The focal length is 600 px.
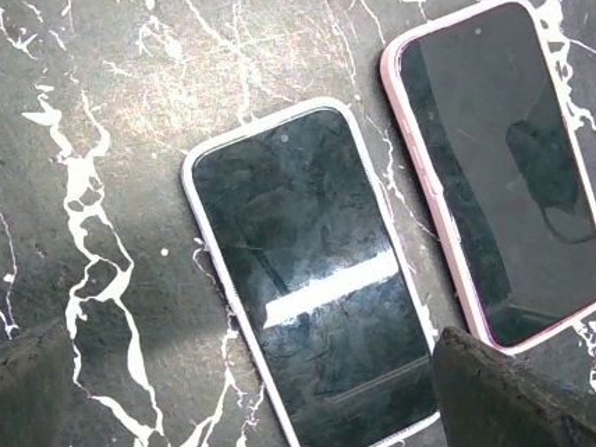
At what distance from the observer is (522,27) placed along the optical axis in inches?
10.79

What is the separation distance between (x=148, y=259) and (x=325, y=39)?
119 mm

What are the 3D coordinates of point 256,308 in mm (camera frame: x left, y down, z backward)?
(17, 35, -248)

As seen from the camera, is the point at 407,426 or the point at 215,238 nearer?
the point at 215,238

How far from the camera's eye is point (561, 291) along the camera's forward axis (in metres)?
0.29

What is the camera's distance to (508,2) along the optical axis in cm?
27.2

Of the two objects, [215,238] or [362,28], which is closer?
[215,238]

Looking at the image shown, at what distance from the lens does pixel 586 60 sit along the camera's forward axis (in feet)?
0.98

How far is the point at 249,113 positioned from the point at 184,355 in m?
0.10

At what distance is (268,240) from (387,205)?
6.0 centimetres

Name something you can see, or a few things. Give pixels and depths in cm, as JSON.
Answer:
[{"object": "pale-rimmed phone", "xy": [315, 280], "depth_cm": 25.4}, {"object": "pink-rimmed phone", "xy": [503, 176], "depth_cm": 27.5}]

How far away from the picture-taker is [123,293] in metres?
0.24

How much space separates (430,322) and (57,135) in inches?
7.17

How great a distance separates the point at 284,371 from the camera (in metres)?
0.25

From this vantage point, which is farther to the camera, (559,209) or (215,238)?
(559,209)

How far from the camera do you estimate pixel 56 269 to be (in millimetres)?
233

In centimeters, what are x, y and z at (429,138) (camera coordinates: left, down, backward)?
(-5.5, -3.6, -26.3)

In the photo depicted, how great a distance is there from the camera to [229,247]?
24.4 centimetres
